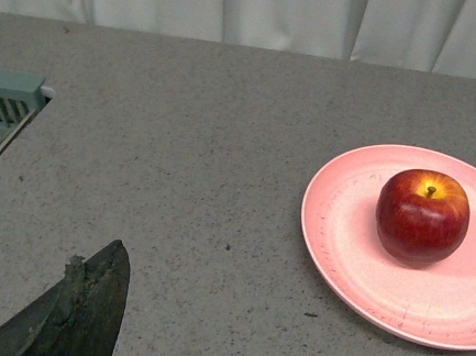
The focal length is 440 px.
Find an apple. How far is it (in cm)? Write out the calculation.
Location: (422, 213)
Edge pixels: (423, 169), (423, 263)
Size in pixels = 263 − 169 = 94 px
True size ≈ 8.0 cm
Distance from the camera = focal length × true size / size in pixels = 440 × 8.0 / 94 = 37.4 cm
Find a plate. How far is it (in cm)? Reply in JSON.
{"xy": [444, 306], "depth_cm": 37.1}
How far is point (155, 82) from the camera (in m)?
0.596
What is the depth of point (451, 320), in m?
0.363
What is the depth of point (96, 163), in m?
0.475
